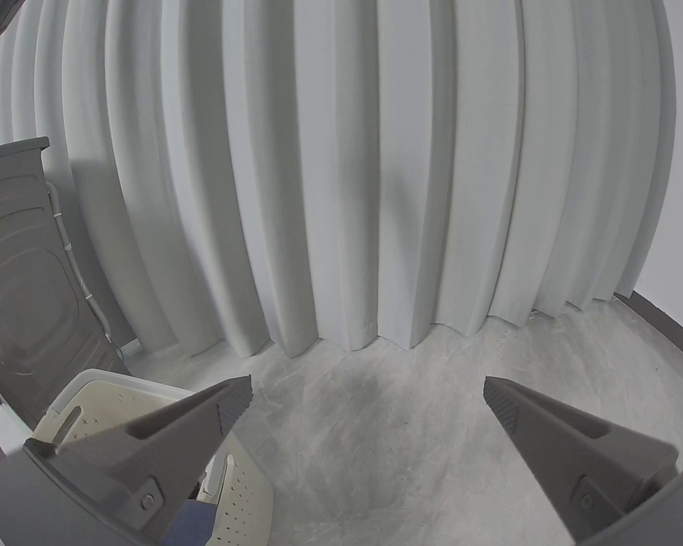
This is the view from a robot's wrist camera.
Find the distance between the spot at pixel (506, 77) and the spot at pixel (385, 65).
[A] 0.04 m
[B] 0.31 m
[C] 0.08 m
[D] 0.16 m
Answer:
[B] 0.31 m
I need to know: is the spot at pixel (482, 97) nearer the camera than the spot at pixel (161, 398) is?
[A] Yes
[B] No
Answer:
[B] No
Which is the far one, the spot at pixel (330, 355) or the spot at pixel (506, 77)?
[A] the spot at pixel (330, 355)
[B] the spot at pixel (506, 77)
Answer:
[A] the spot at pixel (330, 355)
